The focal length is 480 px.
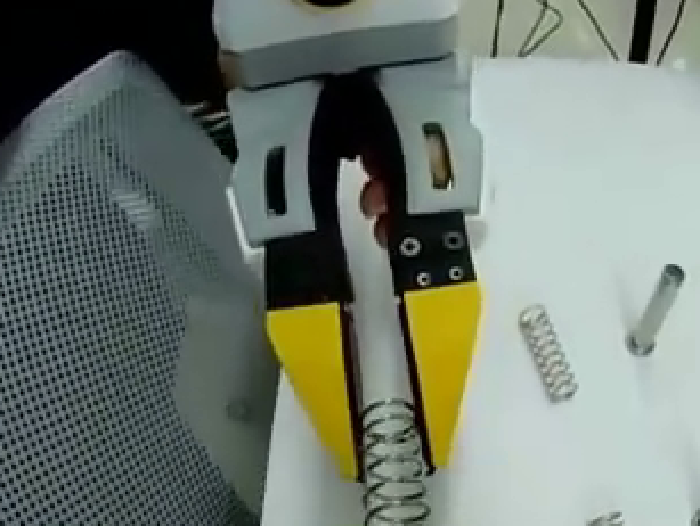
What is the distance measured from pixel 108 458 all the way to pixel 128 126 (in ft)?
0.54

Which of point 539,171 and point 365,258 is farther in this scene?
point 539,171

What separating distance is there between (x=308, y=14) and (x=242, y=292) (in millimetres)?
198

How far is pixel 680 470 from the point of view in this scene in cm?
17.4

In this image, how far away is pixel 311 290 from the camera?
0.13m

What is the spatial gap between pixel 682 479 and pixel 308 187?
0.21 meters

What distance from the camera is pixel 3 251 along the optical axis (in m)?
0.17

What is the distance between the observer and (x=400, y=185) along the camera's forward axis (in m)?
0.15

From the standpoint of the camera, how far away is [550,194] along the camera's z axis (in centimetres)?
32.5

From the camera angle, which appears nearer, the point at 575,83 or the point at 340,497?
the point at 340,497

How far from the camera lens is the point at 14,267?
16.9 cm

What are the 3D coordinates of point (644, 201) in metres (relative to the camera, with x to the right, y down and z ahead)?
(0.213, -0.052, 0.307)

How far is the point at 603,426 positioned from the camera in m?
0.20

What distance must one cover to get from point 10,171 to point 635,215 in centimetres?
37.0

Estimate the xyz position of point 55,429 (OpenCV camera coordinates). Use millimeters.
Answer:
(-123, 63, 164)

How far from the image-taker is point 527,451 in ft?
0.66

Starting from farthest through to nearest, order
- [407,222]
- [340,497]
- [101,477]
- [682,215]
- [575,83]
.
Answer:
[575,83], [682,215], [340,497], [101,477], [407,222]

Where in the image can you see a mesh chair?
(26, 477)
